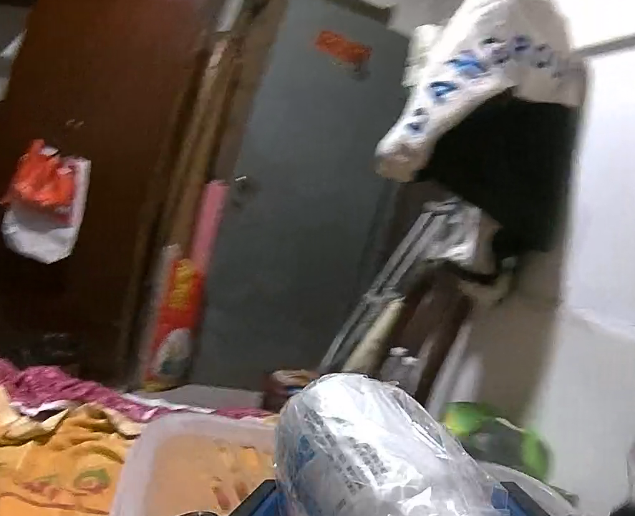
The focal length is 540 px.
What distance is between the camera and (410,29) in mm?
2735

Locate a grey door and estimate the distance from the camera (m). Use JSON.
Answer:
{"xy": [311, 186], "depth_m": 2.622}

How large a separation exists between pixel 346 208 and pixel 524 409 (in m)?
1.65

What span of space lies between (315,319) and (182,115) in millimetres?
1200

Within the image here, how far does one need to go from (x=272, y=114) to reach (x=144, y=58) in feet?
2.30

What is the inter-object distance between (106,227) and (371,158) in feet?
4.32

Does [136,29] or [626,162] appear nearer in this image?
[626,162]

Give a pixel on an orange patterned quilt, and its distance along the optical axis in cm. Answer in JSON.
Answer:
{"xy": [10, 479], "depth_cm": 72.2}

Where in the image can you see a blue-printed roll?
(382,494)

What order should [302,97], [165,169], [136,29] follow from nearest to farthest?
[136,29]
[165,169]
[302,97]

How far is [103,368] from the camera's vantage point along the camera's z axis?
7.139ft

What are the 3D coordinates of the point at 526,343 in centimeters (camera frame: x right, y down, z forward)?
(52.0, 20.4, 124.9)

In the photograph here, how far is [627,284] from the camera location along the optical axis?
966mm

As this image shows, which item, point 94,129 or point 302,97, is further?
point 302,97

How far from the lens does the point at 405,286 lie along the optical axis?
1.84 m

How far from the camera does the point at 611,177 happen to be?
109.9 cm

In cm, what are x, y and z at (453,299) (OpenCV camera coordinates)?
(40.6, 12.0, 156.5)

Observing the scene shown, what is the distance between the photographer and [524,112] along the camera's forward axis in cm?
121.3

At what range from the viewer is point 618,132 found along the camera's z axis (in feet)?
3.64

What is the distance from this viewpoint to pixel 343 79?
256.7 cm
